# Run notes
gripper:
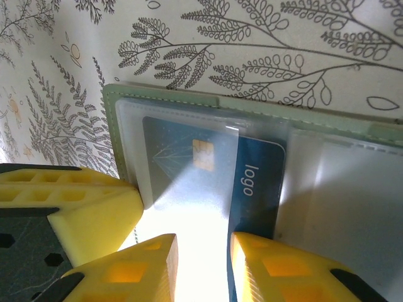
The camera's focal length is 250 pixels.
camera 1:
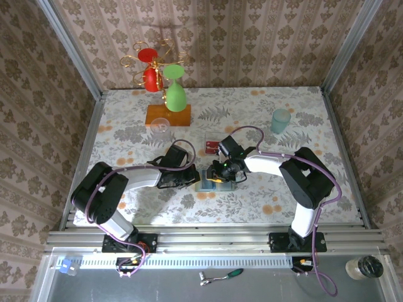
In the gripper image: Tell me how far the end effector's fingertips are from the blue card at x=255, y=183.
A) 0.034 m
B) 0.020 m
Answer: A)
